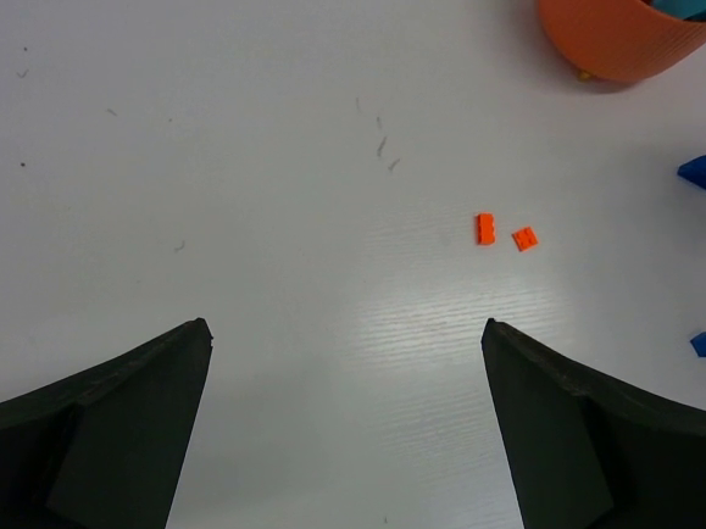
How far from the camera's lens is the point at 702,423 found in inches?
2.61

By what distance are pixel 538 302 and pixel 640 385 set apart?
0.105 metres

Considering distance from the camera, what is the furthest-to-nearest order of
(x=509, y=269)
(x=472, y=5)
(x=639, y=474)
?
(x=472, y=5)
(x=509, y=269)
(x=639, y=474)

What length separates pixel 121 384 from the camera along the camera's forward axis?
0.097 meters

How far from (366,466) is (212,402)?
115mm

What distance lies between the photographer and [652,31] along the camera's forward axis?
33.4 centimetres

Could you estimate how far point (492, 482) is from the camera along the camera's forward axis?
338mm

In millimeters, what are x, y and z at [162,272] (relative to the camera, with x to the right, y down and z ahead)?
(-133, 6, 338)

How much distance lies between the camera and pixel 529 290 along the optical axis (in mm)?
370

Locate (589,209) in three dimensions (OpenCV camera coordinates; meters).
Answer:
(0.196, -0.046, 0.391)

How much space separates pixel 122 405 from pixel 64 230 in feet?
0.943

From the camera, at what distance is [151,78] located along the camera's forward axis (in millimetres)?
364

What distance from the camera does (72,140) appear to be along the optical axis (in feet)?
1.141

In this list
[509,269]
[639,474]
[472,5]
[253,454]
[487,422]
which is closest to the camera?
[639,474]

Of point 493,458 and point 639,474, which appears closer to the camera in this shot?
point 639,474

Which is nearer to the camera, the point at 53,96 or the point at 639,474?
the point at 639,474

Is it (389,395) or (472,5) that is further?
(472,5)

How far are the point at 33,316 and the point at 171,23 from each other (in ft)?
0.785

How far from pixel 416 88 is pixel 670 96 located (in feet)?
0.778

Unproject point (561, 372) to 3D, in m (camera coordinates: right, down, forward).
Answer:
(0.043, 0.022, 0.097)

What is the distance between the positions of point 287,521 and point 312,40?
36.0cm

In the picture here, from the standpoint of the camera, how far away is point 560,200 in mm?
389

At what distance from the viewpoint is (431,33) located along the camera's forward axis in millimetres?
403
